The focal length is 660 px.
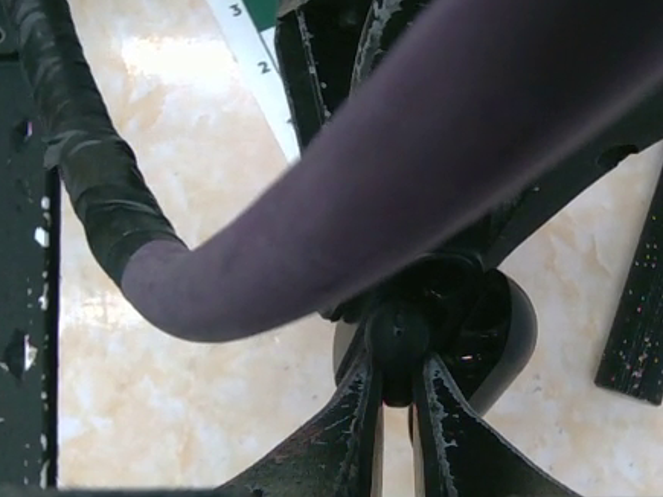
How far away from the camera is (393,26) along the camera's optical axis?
9.6cm

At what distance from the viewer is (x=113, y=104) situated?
1.273 feet

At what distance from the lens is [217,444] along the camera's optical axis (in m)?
0.365

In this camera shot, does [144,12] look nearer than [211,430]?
No

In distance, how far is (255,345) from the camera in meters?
0.371

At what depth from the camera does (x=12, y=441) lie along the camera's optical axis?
36.0 cm

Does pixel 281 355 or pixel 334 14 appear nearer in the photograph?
pixel 334 14

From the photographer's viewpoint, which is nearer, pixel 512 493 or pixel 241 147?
pixel 512 493

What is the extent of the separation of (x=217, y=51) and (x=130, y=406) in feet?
0.668

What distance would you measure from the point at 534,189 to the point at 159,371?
0.276 m

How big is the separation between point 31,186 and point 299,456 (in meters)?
0.336

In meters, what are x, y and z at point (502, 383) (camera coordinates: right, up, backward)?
(0.039, -0.031, -0.146)

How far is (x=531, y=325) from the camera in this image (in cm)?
14.5

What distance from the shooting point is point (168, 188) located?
382 mm

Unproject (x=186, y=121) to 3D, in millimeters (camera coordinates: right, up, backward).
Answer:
(-80, 71, -387)

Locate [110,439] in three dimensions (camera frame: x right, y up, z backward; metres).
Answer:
(-0.115, -0.102, -0.363)

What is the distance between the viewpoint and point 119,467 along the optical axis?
361 mm

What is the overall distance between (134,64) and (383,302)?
0.300m

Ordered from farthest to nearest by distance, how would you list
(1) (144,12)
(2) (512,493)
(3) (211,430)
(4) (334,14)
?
1. (1) (144,12)
2. (3) (211,430)
3. (4) (334,14)
4. (2) (512,493)

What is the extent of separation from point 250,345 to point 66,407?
0.100 meters

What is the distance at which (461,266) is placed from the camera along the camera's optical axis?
5.74 inches

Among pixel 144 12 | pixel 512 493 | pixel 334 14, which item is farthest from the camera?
pixel 144 12

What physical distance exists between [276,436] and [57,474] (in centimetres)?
11.4
